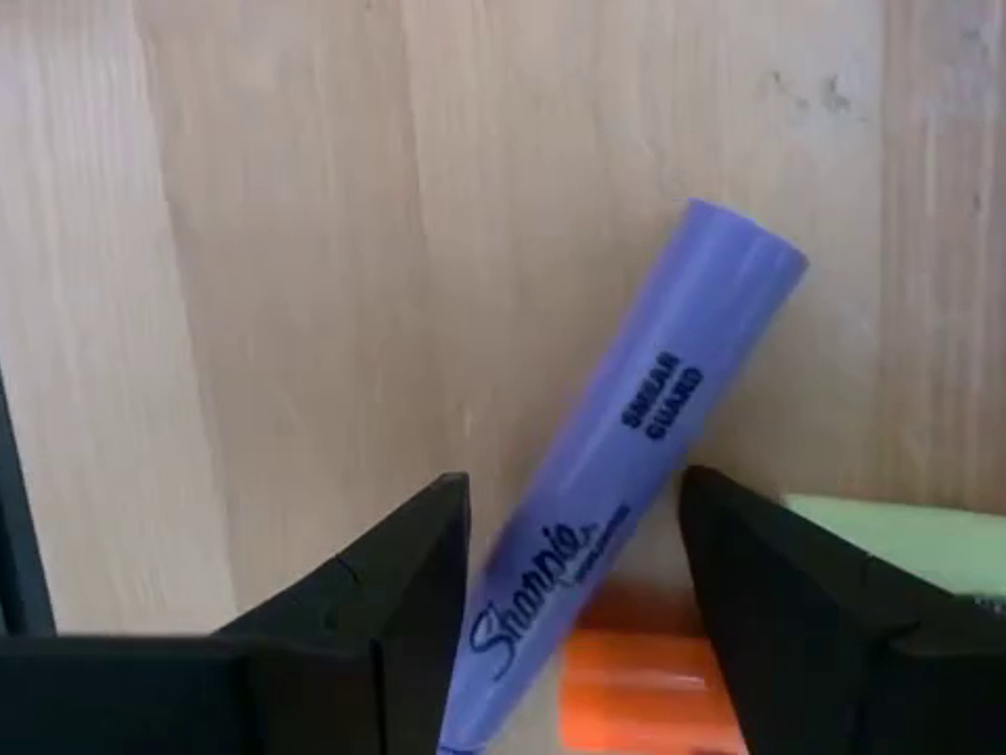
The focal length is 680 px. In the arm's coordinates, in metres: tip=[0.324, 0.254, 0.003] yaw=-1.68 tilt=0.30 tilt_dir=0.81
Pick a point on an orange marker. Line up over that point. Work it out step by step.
Orange marker: at (640, 676)
Where the gripper would land: (571, 495)
Offset right in the image ≈ 0.013 m
Offset up in the image ≈ -0.025 m
Image right, in the arm's axes = (cos(yaw), sin(yaw)) = (cos(-1.68), sin(-1.68)) = (-0.109, -0.994)
Image up, in the arm's axes = (-sin(yaw), cos(yaw)) = (0.994, -0.109)
Move = offset right * image right + offset up * image up = 0.013 * (-0.109, -0.994) + (-0.025) * (0.994, -0.109) = (-0.026, -0.010) m
Goal = tip + move = (0.324, 0.254) + (-0.026, -0.010) = (0.298, 0.244) m
Length of the move = sqrt((-0.026)^2 + (-0.010)^2) = 0.028 m
Already lined up (within 0.02 m)? 0.028 >= 0.02, so no
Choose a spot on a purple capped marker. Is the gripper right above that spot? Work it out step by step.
Purple capped marker: at (619, 493)
Where the gripper would land: (571, 495)
Offset right in the image ≈ 0.009 m
Offset up in the image ≈ 0.005 m
Image right, in the arm's axes = (cos(yaw), sin(yaw)) = (cos(-1.68), sin(-1.68)) = (-0.109, -0.994)
Image up, in the arm's axes = (-sin(yaw), cos(yaw)) = (0.994, -0.109)
Move = offset right * image right + offset up * image up = 0.009 * (-0.109, -0.994) + 0.005 * (0.994, -0.109) = (0.004, -0.009) m
Goal = tip + move = (0.324, 0.254) + (0.004, -0.009) = (0.328, 0.245) m
Length of the move = sqrt(0.004^2 + (-0.009)^2) = 0.010 m
Lined up (within 0.02 m)? 0.010 < 0.02, so yes
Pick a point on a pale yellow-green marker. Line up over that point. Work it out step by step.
Pale yellow-green marker: at (977, 571)
Where the gripper would land: (571, 495)
Offset right in the image ≈ 0.056 m
Offset up in the image ≈ -0.004 m
Image right, in the arm's axes = (cos(yaw), sin(yaw)) = (cos(-1.68), sin(-1.68)) = (-0.109, -0.994)
Image up, in the arm's axes = (-sin(yaw), cos(yaw)) = (0.994, -0.109)
Move = offset right * image right + offset up * image up = 0.056 * (-0.109, -0.994) + (-0.004) * (0.994, -0.109) = (-0.010, -0.055) m
Goal = tip + move = (0.324, 0.254) + (-0.010, -0.055) = (0.314, 0.199) m
Length of the move = sqrt((-0.010)^2 + (-0.055)^2) = 0.056 m
Already lined up (within 0.02 m)? 0.056 >= 0.02, so no
